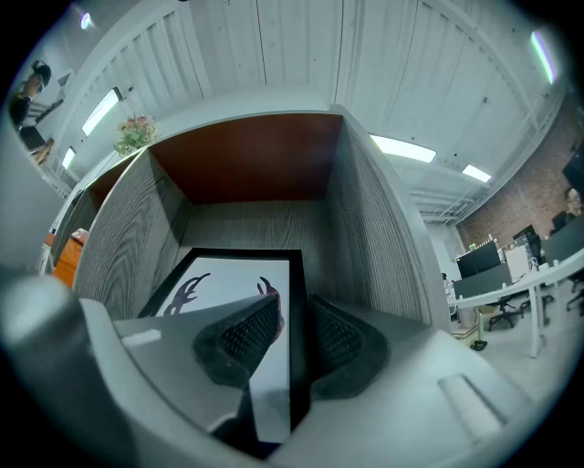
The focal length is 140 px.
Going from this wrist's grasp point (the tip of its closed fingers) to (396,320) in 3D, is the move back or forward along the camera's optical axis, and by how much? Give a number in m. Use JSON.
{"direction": "back", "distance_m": 0.054}

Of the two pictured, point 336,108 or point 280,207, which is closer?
point 336,108

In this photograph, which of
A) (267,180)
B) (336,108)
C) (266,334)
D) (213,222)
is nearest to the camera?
(266,334)

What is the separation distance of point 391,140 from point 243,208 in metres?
1.686

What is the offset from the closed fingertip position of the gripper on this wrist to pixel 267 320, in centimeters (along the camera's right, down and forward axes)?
(-1.2, 1.6, -1.4)

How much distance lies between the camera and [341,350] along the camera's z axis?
0.205 ft

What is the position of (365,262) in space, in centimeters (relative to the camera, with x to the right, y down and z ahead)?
(5.1, 2.4, 8.8)

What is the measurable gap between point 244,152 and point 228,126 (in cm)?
3.4

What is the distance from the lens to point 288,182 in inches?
7.38

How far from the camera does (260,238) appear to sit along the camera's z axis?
193mm

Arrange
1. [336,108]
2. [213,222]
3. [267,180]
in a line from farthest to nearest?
1. [213,222]
2. [267,180]
3. [336,108]

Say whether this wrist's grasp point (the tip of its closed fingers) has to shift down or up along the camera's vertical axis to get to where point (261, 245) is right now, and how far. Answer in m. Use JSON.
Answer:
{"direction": "up", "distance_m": 0.030}

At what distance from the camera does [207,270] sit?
141 millimetres

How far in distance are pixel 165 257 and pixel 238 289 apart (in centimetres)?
14.1

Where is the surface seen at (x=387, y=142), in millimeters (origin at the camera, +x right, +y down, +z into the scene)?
(993, -914, 1135)

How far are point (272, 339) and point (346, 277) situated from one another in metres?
0.089

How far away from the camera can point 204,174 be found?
0.167 meters

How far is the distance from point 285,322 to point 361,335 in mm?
79

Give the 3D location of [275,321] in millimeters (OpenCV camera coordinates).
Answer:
(-15, 77, 102)

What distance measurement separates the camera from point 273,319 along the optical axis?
0.327ft

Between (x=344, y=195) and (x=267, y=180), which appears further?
(x=267, y=180)

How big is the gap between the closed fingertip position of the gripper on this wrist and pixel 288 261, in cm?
4.5

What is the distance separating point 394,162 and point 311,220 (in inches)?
77.06

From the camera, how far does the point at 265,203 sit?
22.1 centimetres

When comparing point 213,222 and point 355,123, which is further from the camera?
point 213,222

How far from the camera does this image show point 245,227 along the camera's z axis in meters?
0.203

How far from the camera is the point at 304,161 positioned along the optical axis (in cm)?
15.6
